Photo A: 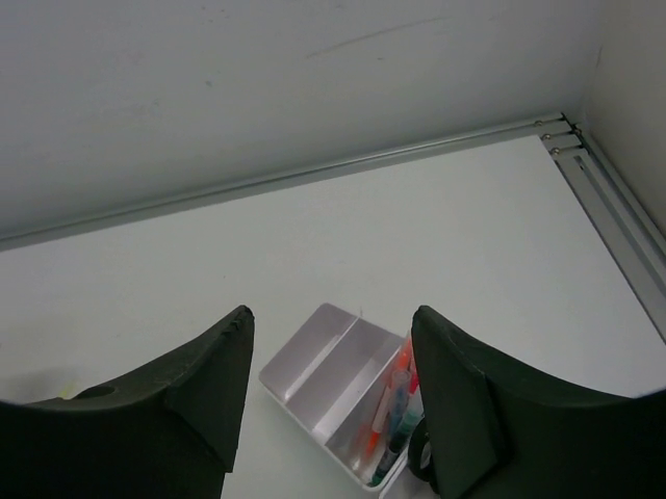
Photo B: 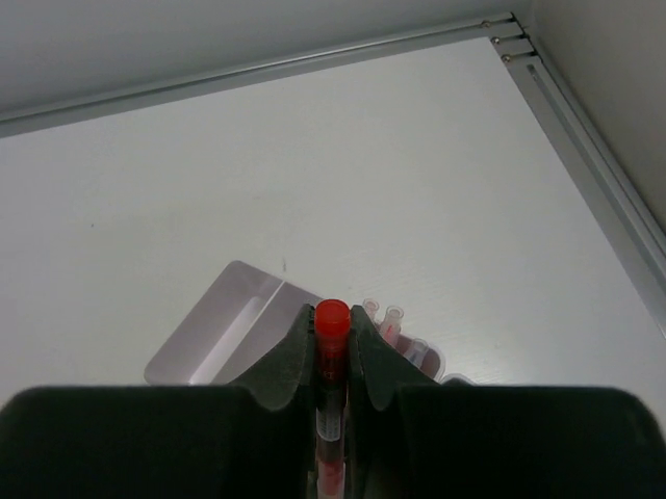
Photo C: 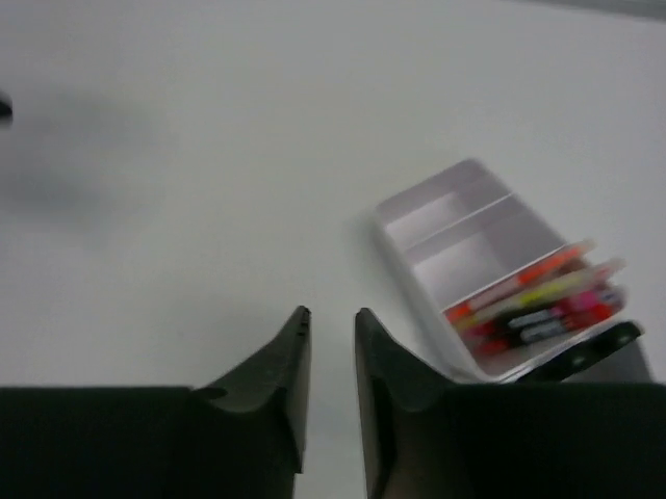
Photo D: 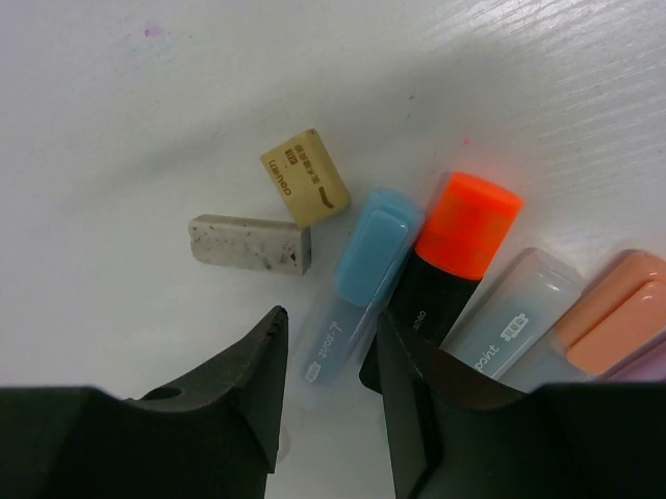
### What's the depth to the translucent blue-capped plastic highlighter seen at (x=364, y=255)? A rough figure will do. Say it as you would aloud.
fifteen centimetres

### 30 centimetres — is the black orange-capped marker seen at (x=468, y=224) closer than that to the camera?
yes

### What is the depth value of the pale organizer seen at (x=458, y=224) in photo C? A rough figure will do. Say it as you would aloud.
thirty centimetres

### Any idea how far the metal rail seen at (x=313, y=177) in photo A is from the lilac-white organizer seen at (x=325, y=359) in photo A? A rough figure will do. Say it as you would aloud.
thirty-two centimetres

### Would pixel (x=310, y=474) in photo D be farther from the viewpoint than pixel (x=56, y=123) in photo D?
yes

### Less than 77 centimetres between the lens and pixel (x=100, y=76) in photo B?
yes

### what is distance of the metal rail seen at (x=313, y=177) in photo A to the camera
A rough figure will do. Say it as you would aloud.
fifty-eight centimetres

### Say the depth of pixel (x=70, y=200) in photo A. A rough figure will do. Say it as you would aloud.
sixty-five centimetres

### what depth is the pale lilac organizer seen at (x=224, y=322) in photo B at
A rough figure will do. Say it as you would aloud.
thirty centimetres

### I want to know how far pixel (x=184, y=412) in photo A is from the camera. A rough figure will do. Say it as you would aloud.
eight centimetres

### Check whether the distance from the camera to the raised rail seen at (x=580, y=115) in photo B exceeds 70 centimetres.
no

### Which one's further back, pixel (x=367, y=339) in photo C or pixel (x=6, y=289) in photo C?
pixel (x=6, y=289) in photo C

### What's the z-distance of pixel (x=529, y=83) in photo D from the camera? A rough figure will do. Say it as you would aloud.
thirteen centimetres

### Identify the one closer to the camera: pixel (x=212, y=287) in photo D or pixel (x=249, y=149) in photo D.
pixel (x=249, y=149) in photo D

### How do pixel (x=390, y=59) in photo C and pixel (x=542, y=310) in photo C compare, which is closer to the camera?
pixel (x=542, y=310) in photo C

